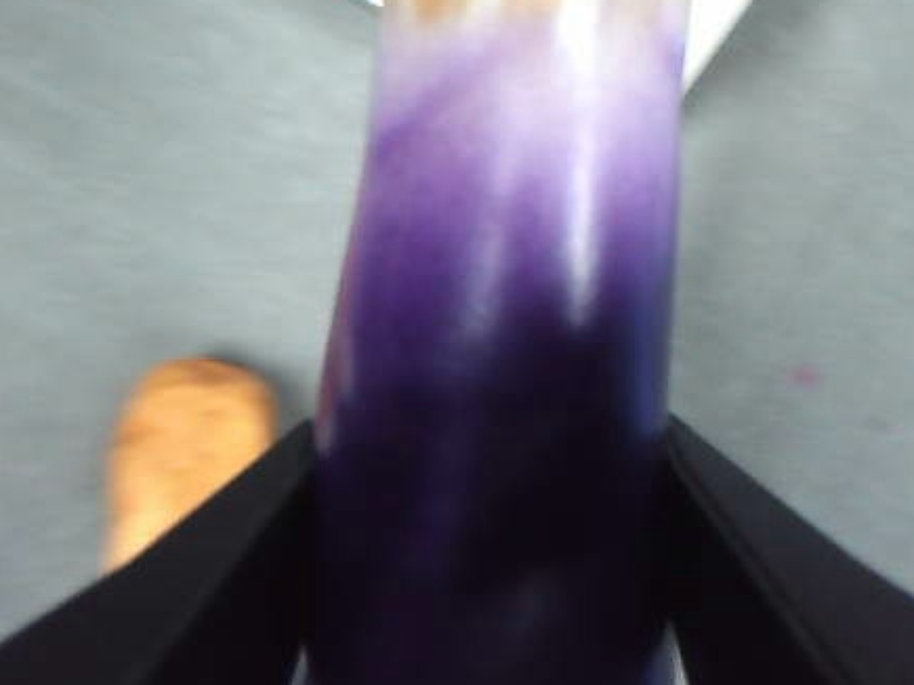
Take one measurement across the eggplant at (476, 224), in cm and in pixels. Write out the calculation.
Real span ≈ 3.3 cm
Endpoints: (354, 221), (675, 230)
Span in the image = √((675 - 354)² + (230 - 221)²) = 321 px
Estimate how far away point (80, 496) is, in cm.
36.7
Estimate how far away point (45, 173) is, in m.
0.41
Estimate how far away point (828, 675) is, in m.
0.07
